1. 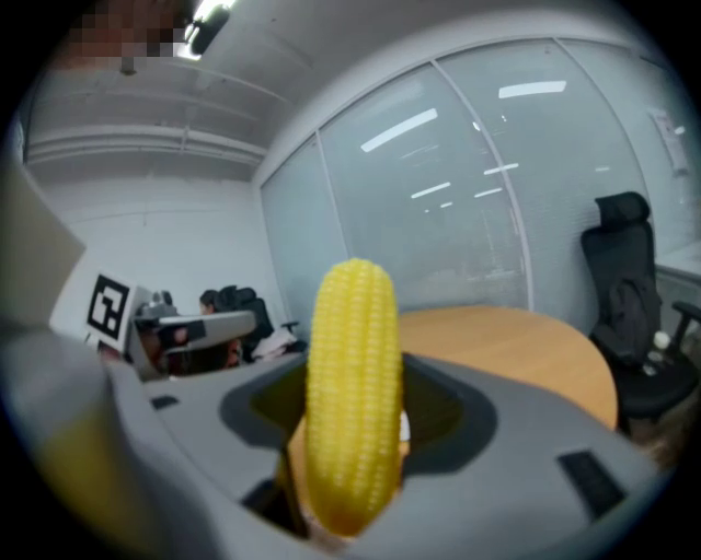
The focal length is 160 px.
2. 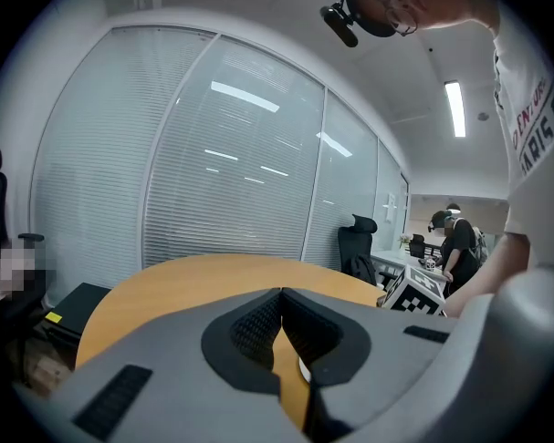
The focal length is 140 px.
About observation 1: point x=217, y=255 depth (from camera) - 1.53 m
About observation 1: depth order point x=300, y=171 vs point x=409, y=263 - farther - point x=300, y=171
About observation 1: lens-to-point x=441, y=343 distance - 0.52 m
